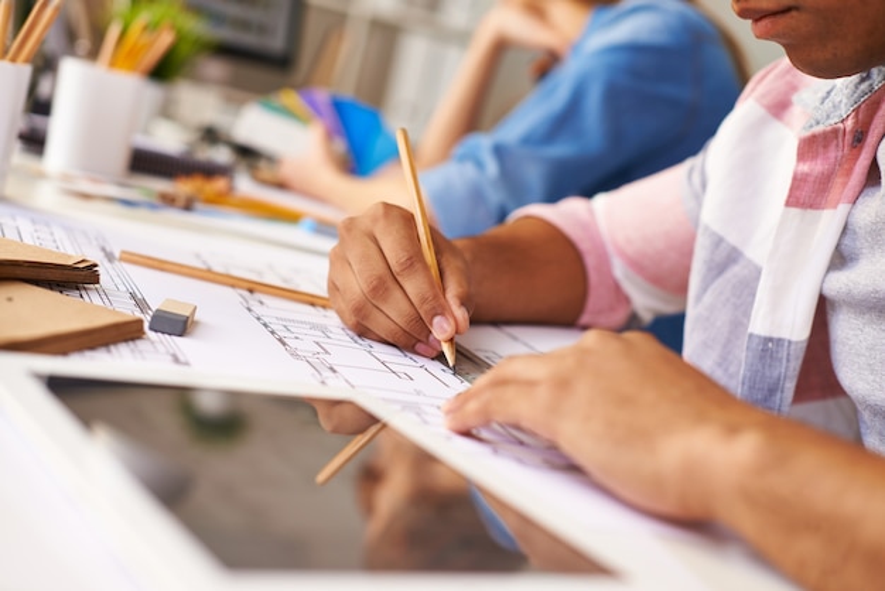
Could a parallel gripper set to 0.033 meters close around the pencil cup at pixel column 92, row 119? (yes/no)
Answer:
No.
Say the depth of the pencil cup at pixel column 92, row 119. Answer in meters. No need to be exact.
Answer:
The depth at the pencil cup at pixel column 92, row 119 is 1.4 meters.
